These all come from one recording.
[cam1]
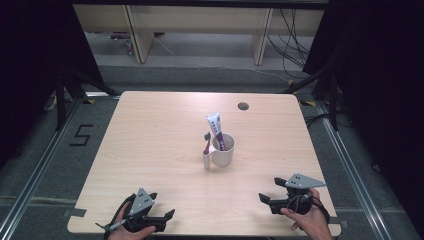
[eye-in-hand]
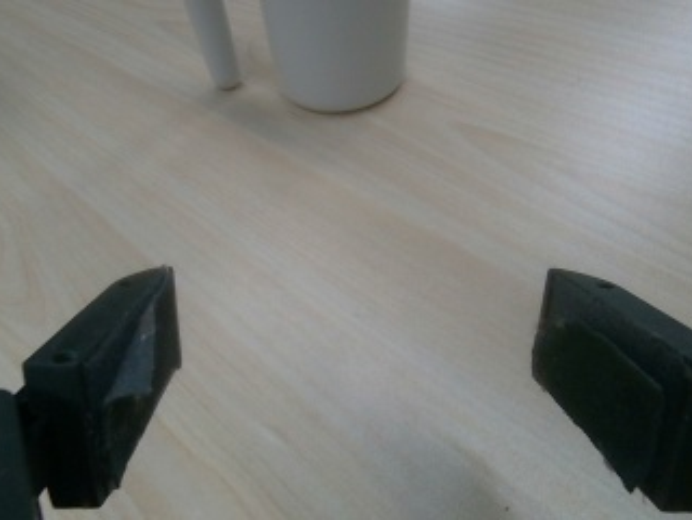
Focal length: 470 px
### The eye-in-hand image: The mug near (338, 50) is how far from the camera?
21.4cm

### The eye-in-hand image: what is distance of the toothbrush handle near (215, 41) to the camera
24.2cm

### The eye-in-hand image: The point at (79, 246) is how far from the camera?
20.0cm

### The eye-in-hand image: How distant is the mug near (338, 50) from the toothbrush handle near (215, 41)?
7.4cm

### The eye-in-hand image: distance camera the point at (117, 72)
29.3cm

